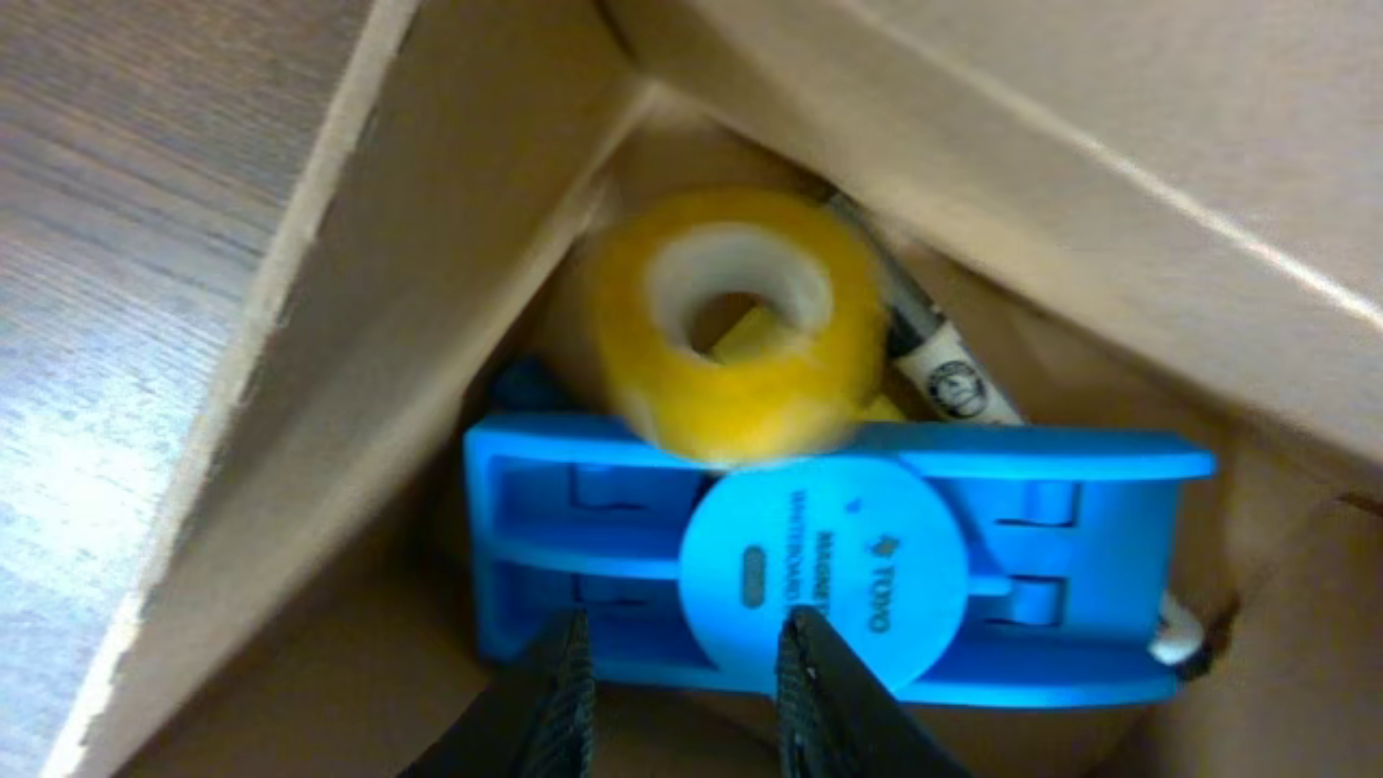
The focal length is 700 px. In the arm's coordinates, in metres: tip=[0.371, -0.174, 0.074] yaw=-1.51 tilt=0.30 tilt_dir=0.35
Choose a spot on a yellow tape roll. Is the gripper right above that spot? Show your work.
Yellow tape roll: at (727, 240)
Spot straight below the gripper: (706, 532)
Offset right in the picture ≈ 0.002 m
Offset up in the picture ≈ 0.055 m
Picture right, in the arm's axes = (cos(yaw), sin(yaw)) = (cos(-1.51), sin(-1.51)) = (0.061, -0.998)
Picture up, in the arm's axes = (-sin(yaw), cos(yaw)) = (0.998, 0.061)
Move = offset right × picture right + offset up × picture up = 0.002 × (0.061, -0.998) + 0.055 × (0.998, 0.061) = (0.055, 0.001) m
Target = tip + move = (0.371, -0.174) + (0.055, 0.001) = (0.426, -0.173) m
Length of the move = √(0.055² + 0.001²) = 0.055 m
Lined up (within 0.02 m)? 0.055 ≥ 0.02, so no
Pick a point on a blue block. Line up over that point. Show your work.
Blue block: at (967, 539)
Spot straight below the gripper: (706, 532)
Offset right in the picture ≈ 0.050 m
Offset up in the picture ≈ -0.001 m
Picture right, in the arm's axes = (cos(yaw), sin(yaw)) = (cos(-1.51), sin(-1.51)) = (0.061, -0.998)
Picture up, in the arm's axes = (-sin(yaw), cos(yaw)) = (0.998, 0.061)
Move = offset right × picture right + offset up × picture up = 0.050 × (0.061, -0.998) + (-0.001) × (0.998, 0.061) = (0.002, -0.050) m
Target = tip + move = (0.371, -0.174) + (0.002, -0.050) = (0.373, -0.224) m
Length of the move = √(0.002² + (-0.050)²) = 0.050 m
Lined up before the move (within 0.02 m)? 0.050 ≥ 0.02, so no
